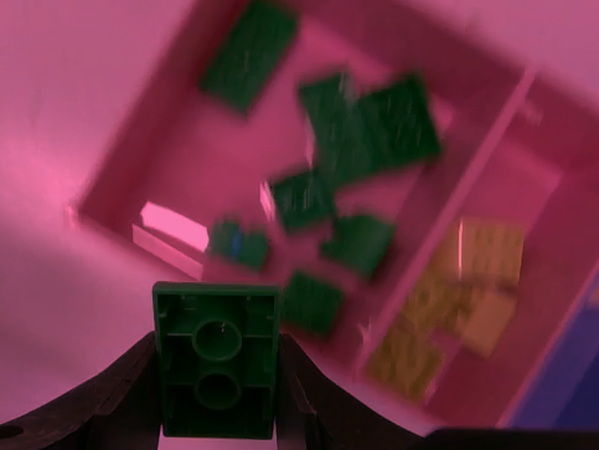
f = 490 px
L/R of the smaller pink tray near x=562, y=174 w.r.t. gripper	right
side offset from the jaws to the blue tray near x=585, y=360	21.0 cm right
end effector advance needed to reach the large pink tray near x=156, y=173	15.1 cm
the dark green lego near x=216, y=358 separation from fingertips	2.4 cm
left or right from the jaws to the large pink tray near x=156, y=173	left
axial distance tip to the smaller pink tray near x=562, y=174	15.0 cm
